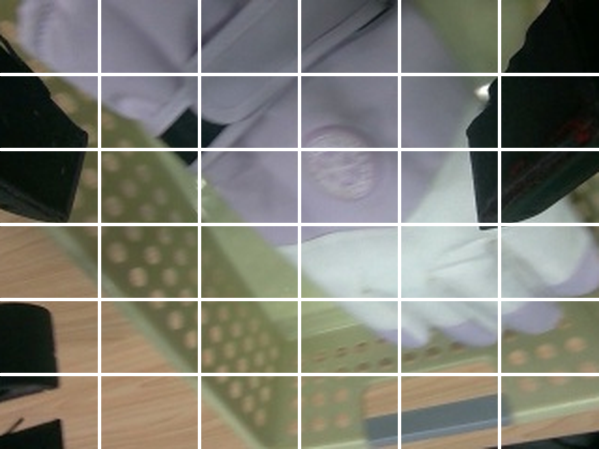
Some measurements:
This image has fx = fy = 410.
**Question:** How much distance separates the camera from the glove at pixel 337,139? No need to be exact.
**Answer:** 144 millimeters

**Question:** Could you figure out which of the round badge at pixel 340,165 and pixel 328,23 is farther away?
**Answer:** the round badge at pixel 340,165

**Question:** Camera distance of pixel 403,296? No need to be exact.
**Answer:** 180 millimeters

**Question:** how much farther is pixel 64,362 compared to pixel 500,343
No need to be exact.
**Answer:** 114 millimeters

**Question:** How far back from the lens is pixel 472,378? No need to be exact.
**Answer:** 313 millimeters

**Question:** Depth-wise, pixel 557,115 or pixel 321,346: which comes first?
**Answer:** pixel 557,115

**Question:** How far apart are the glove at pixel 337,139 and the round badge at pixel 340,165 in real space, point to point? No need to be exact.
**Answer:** 10 millimeters

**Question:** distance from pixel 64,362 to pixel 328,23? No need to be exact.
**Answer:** 348 millimeters

